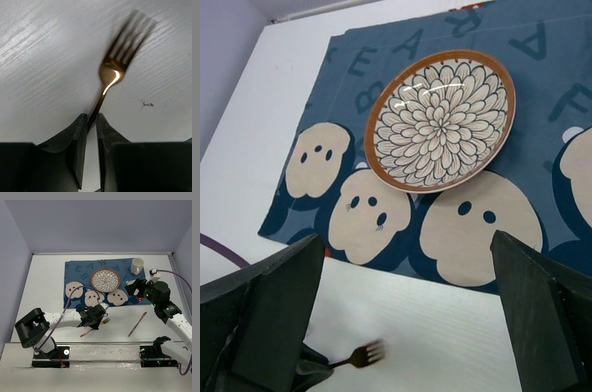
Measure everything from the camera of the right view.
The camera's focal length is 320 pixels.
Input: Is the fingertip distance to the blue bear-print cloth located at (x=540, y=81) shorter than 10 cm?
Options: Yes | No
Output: No
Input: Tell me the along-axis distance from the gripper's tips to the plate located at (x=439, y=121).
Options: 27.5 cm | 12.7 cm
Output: 27.5 cm
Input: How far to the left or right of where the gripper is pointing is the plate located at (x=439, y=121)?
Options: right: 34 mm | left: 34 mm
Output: right: 34 mm
